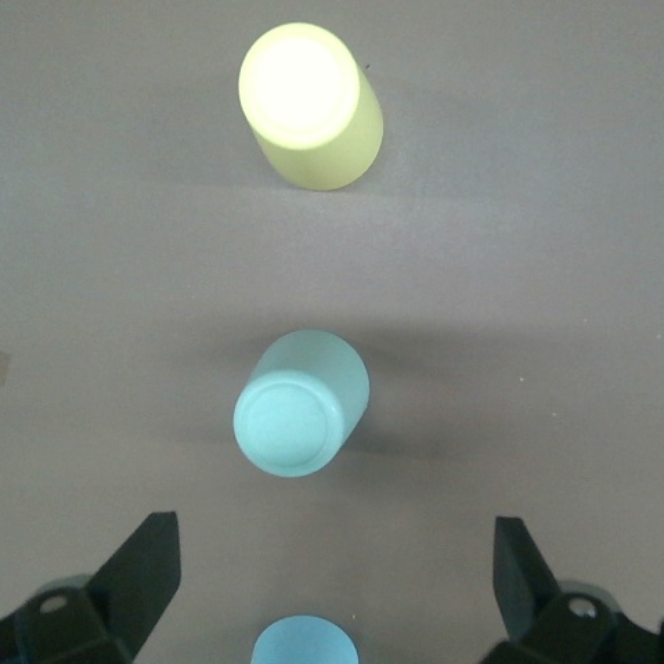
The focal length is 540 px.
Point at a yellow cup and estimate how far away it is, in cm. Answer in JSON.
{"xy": [310, 107], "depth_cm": 24.8}
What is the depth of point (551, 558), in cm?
36.2
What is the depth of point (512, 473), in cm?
35.4
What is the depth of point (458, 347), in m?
0.343
